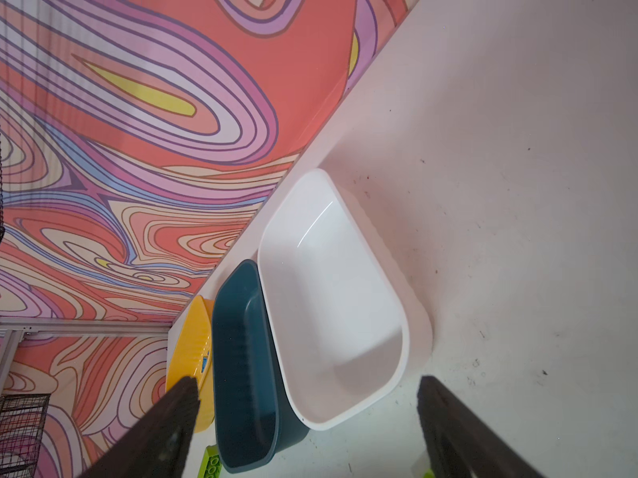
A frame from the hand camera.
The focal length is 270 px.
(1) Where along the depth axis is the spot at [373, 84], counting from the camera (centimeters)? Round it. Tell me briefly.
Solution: The spot at [373, 84] has a depth from the camera of 37 cm.
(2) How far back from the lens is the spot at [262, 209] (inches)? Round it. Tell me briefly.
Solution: Along the camera's viewing axis, the spot at [262, 209] is 21 in out.
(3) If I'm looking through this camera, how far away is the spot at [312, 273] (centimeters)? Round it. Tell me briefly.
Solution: The camera is separated from the spot at [312, 273] by 38 cm.
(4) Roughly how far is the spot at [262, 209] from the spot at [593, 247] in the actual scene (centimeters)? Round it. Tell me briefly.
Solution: The distance from the spot at [262, 209] to the spot at [593, 247] is 47 cm.
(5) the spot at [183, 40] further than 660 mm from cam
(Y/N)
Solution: N.
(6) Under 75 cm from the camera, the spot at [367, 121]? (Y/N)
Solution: Y.
